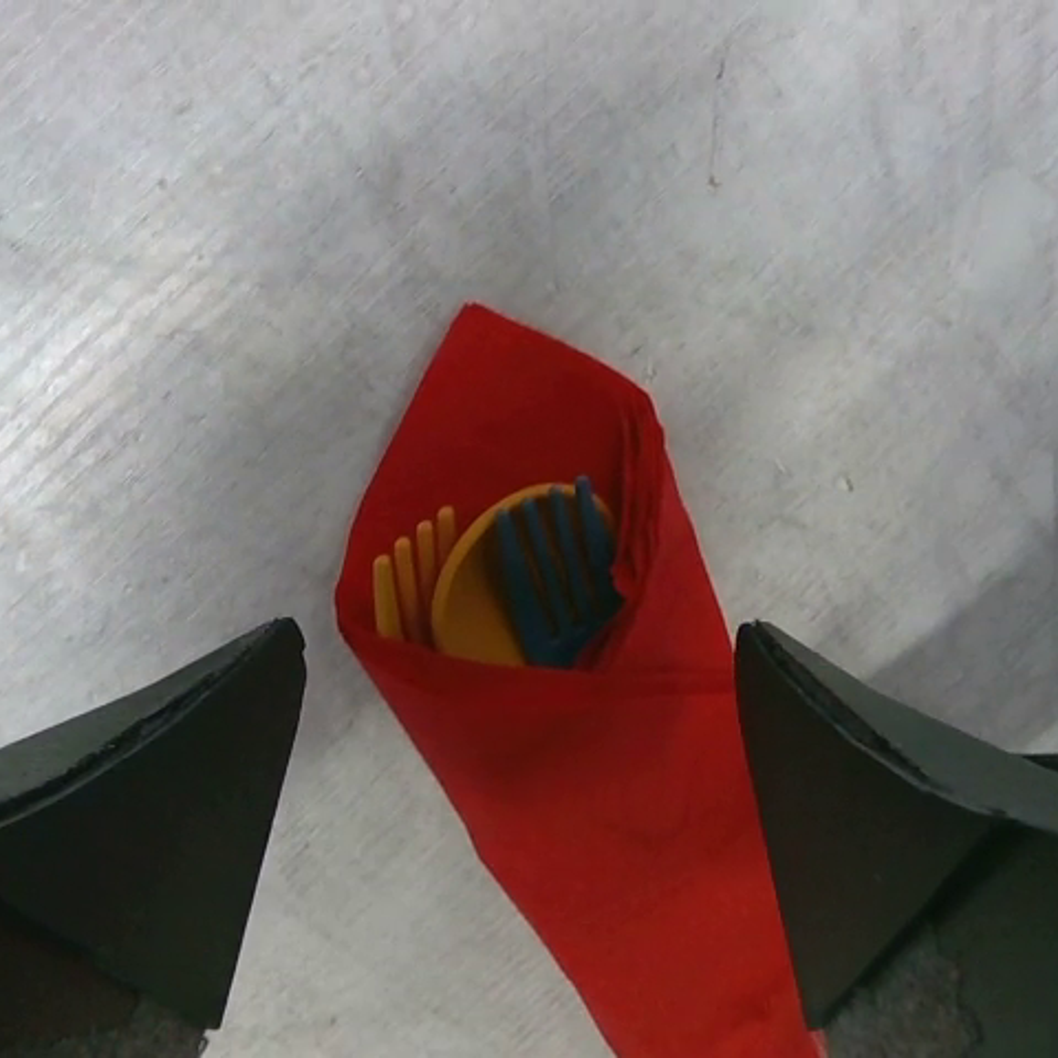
open gripper how much for the blue fork seen at x=563, y=600? (in metres) Roughly is fine.
0.02m
Could you work out the distance between the yellow fork seen at x=406, y=583 and the bright red thin paper napkin seen at x=596, y=783? (in metres) Roughly is fine.
0.05m
what depth is the yellow fork seen at x=406, y=583 at
(in metres) Roughly is fine.
0.16m
